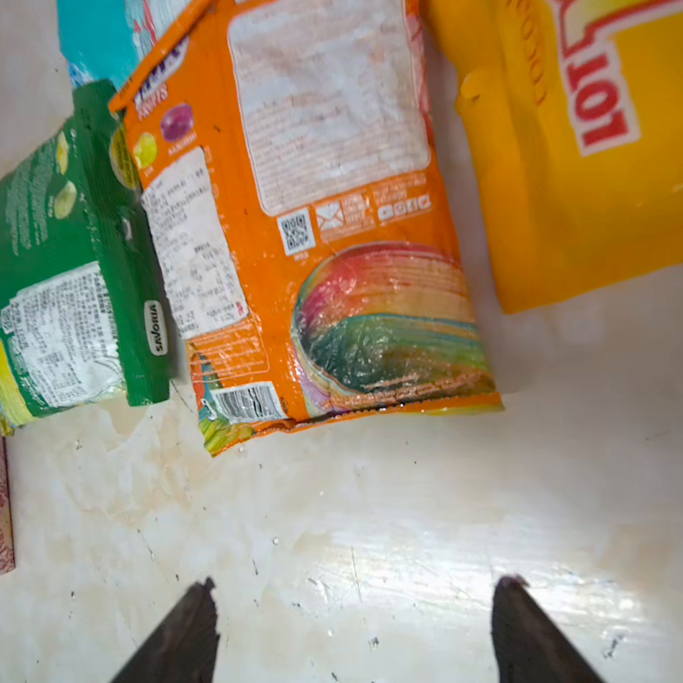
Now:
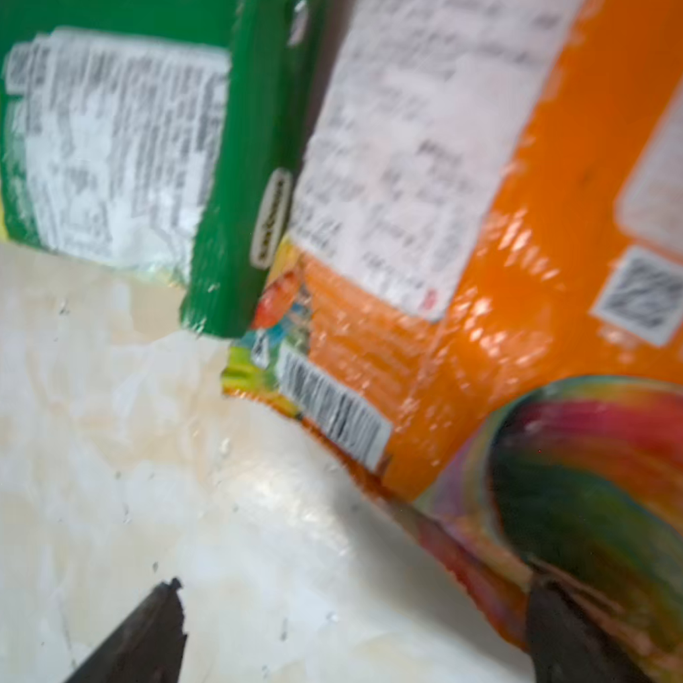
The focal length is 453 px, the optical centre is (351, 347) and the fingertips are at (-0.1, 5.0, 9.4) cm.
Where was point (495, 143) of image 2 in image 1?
[214, 226]
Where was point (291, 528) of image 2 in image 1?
[235, 498]
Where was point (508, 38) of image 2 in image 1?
[193, 187]
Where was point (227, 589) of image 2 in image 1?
[219, 562]
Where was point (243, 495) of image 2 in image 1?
[205, 497]
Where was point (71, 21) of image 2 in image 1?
[23, 285]
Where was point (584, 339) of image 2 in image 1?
[293, 267]
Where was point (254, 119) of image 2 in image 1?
[121, 282]
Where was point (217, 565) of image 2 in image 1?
[208, 550]
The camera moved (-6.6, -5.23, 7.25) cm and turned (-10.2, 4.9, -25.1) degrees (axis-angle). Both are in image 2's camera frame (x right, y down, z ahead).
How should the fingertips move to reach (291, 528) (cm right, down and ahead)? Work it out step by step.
Same point in image 1: (235, 498)
Lens distortion: small
With the camera's turn undone = (235, 498) rotated by (10.2, -4.9, 25.1) degrees = (162, 348)
Shift in y = 348 − 528 = -180 px
Pixels from centre = 348 − 347 = 1 px
Depth = (focal length × move down − pixels from centre × move ahead) / shift = (453 × (-5.23) − 1 × 7.25) / (-180) = (-2369.19 − 7.25) / (-180) = -2376.44 / (-180) = 13.2 cm
Right of the camera ≈ -1.7 cm
Down from the camera ≈ 5.0 cm
From the fingertips = (right, down, depth) − fingertips = (-1.7, 5.0, 13.2) − (-0.1, 5.0, 9.4) = (-1.6, 0.0, 3.8) cm
If I closed now, would that point be between the fingertips? no
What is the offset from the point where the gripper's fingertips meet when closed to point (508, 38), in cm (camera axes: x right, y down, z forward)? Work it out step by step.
Same point in image 1: (193, 187)
Lens distortion: small
With the camera's turn undone = (193, 187) rotated by (10.2, -4.9, 25.1) degrees = (245, 15)
Shift in x = 245 − 508 = -263 px
Pixels from centre = 245 − 351 = -106 px
Depth = (focal length × move right − pixels from centre × move ahead) / shift = (453 × (-6.6) − (-106) × 7.25) / (-263) = (-2989.8 − (-768.5)) / (-263) = -2221.3 / (-263) = 8.4 cm
Right of the camera ≈ 3.0 cm
Down from the camera ≈ -5.4 cm
From the fingertips = (right, down, depth) − fingertips = (3.0, -5.4, 8.4) − (-0.1, 5.0, 9.4) = (3.1, -10.4, -1.0) cm
If I closed now, would that point be between the fingertips? no
